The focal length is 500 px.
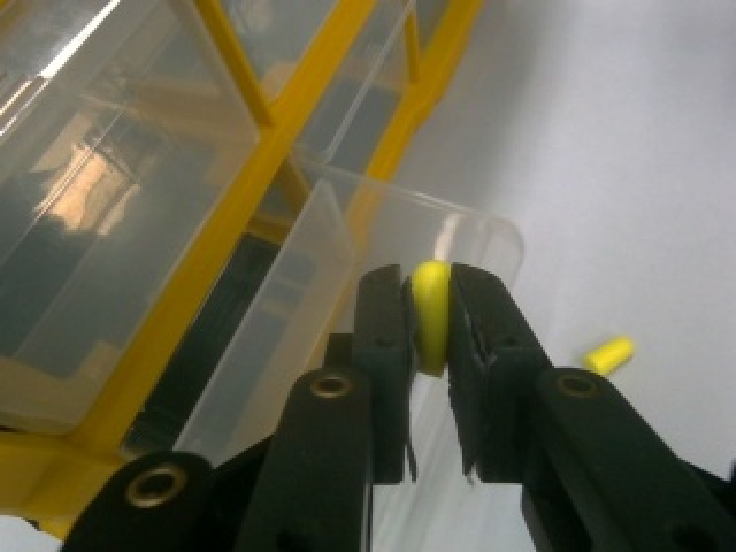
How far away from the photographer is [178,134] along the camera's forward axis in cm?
14.5

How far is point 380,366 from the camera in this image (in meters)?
0.070

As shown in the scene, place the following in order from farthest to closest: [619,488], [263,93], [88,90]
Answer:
[263,93] > [88,90] > [619,488]

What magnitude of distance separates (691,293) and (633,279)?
0.028 m

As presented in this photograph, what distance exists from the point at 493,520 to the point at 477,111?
235mm

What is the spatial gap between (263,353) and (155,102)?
3.93 inches

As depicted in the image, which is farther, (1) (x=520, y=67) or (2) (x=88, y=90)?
(1) (x=520, y=67)

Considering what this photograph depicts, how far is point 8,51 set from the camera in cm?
9.1

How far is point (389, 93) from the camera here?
281mm

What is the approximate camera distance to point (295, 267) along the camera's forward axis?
195mm

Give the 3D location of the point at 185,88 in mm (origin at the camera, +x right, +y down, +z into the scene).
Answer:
(-52, -53, 141)

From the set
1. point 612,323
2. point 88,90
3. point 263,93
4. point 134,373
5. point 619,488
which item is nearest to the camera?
point 619,488

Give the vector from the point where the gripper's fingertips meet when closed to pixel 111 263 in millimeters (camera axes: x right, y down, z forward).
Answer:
(-84, -10, 26)

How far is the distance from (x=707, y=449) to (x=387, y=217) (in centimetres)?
17.8

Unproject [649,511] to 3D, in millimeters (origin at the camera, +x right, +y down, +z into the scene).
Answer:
(25, 21, 44)

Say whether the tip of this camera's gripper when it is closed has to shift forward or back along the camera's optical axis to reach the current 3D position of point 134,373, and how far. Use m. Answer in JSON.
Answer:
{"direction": "forward", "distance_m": 0.036}

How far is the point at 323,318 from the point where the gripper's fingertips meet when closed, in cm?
13.9

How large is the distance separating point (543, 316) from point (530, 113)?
0.441 ft

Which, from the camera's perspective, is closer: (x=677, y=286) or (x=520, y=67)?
(x=677, y=286)

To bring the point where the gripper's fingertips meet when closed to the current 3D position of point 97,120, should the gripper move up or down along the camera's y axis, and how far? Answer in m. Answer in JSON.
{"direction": "up", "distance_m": 0.043}

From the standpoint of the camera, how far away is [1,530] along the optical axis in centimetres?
25.0

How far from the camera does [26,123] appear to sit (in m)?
0.100

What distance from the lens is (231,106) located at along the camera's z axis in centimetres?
16.0

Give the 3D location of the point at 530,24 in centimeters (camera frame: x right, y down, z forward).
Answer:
(11.2, -17.4, 34.1)

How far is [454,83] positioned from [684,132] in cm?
14.2

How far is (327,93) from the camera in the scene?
0.200m

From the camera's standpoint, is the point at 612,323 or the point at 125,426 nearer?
the point at 125,426
